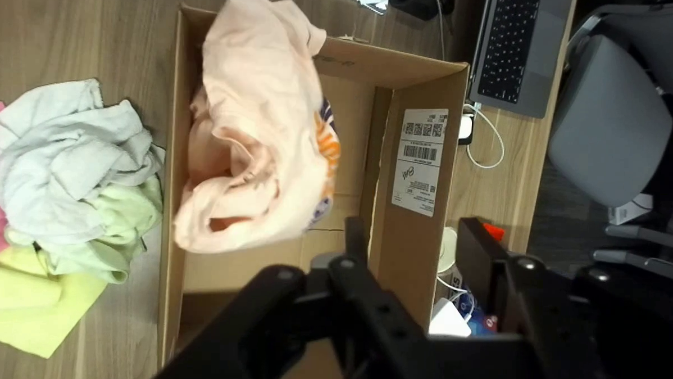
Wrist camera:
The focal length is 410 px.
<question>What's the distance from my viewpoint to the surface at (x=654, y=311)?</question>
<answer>0.102 metres</answer>
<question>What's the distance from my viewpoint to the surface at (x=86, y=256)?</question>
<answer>0.586 metres</answer>
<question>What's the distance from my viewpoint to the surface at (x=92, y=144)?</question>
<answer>0.554 metres</answer>
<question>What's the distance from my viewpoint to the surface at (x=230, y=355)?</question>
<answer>0.088 metres</answer>
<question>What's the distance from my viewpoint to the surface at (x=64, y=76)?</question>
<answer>0.587 metres</answer>
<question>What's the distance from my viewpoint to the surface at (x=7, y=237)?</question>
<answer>0.572 metres</answer>
